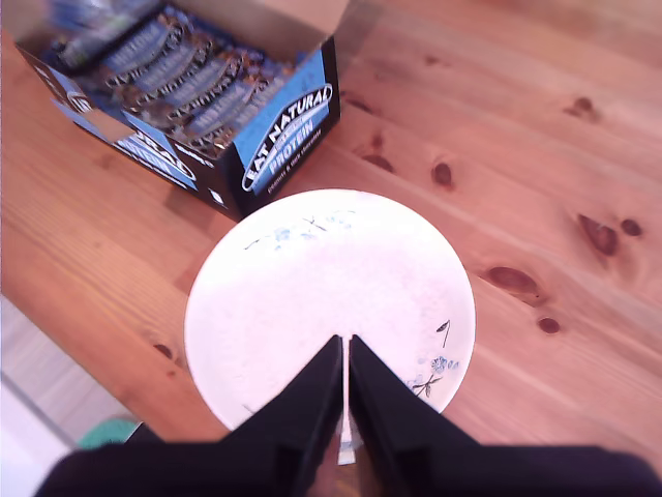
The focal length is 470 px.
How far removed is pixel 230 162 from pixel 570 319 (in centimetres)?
26.5

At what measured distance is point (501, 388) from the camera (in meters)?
0.32

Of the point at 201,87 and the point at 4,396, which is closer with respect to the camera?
the point at 4,396

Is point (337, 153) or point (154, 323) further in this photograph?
point (337, 153)

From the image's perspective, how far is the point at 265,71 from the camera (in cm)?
42.1

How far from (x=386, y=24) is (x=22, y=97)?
0.39 metres

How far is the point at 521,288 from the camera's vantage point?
13.74 inches

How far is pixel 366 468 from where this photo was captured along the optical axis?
9.8 centimetres

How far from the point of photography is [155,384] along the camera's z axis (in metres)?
0.34

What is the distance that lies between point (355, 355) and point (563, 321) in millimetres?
270

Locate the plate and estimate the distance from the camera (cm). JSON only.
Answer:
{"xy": [332, 280], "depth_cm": 35.3}

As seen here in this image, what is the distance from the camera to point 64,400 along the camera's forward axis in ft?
1.10

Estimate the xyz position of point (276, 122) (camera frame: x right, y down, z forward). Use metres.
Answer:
(-0.046, -0.097, 0.353)

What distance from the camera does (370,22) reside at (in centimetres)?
50.3

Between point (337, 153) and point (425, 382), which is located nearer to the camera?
point (425, 382)

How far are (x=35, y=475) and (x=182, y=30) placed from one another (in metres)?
0.39

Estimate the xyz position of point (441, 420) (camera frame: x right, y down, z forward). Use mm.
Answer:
(19, 31, 85)

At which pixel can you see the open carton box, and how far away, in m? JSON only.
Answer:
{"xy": [208, 93], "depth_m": 0.411}

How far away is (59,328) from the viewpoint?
1.194ft
